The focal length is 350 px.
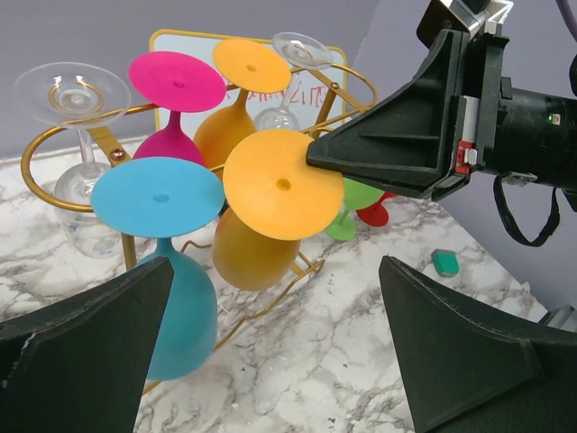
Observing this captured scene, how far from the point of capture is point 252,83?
1.043 ft

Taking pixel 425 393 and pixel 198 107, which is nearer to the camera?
pixel 425 393

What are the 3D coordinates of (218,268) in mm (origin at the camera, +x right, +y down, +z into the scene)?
(-66, 43, 320)

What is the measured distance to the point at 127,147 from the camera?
0.697 m

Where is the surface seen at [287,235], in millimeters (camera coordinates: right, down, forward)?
(-2, 9, 204)

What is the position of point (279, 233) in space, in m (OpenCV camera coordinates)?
(-0.007, 0.007, 0.204)

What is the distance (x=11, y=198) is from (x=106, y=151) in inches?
18.42

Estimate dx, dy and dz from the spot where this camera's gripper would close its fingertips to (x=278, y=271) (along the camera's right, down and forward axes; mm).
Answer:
(-5, 24, 155)

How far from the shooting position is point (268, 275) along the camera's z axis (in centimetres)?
30.3

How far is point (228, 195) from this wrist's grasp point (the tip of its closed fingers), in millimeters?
72

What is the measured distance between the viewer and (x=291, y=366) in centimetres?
50.8

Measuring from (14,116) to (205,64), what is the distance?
457 mm

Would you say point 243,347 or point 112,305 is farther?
point 243,347

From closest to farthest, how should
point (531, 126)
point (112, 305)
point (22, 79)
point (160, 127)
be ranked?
point (112, 305), point (531, 126), point (22, 79), point (160, 127)

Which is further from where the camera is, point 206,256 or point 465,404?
point 206,256

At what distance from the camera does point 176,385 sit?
1.489ft

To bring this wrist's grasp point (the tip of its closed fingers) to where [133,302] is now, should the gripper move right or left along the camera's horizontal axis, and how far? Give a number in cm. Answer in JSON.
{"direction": "left", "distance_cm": 4.4}

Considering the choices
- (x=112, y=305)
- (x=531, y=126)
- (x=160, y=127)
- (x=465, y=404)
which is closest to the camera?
(x=465, y=404)

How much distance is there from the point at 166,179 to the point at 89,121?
2.94 inches

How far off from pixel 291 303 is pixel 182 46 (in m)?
0.440

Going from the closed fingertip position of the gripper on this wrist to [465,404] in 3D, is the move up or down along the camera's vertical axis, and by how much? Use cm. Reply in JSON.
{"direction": "down", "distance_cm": 2.2}

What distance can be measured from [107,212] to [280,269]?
0.496 feet

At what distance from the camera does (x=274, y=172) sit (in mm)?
219

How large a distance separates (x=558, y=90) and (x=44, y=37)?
85.5 cm

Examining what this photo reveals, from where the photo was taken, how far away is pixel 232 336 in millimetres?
512

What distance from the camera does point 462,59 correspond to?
21.7 centimetres

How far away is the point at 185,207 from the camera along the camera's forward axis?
0.210m
